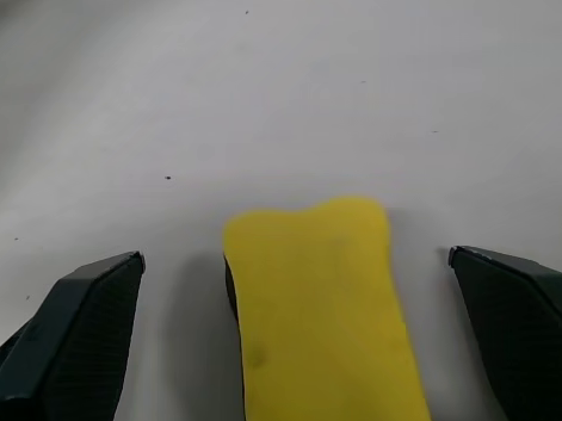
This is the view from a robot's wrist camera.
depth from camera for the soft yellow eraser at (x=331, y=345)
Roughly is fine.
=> Looks like 9 cm.
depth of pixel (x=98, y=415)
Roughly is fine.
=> Approximately 7 cm.
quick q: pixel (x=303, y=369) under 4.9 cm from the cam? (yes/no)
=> No
